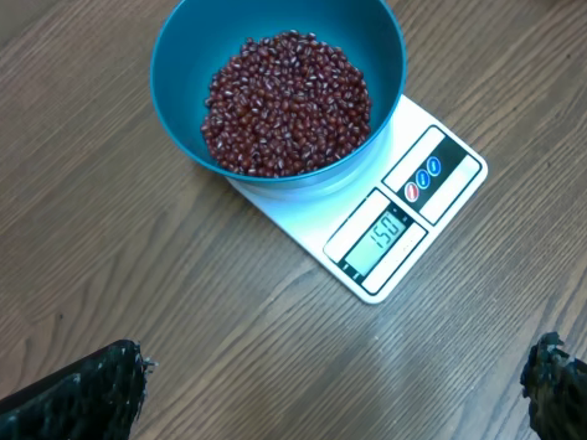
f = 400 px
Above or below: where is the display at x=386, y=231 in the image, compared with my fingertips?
In the image, the display at x=386, y=231 is above the fingertips.
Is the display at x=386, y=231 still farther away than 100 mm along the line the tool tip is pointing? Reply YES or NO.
YES
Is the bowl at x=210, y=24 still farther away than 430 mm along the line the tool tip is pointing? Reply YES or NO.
NO
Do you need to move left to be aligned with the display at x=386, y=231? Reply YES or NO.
NO
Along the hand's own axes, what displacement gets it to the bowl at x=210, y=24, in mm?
Move the gripper 96 mm left, 73 mm up and 260 mm forward.
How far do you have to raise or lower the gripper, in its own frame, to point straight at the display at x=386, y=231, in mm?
Move 73 mm down.
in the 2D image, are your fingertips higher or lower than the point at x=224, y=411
In the 2D image, the fingertips appear higher than the point at x=224, y=411.
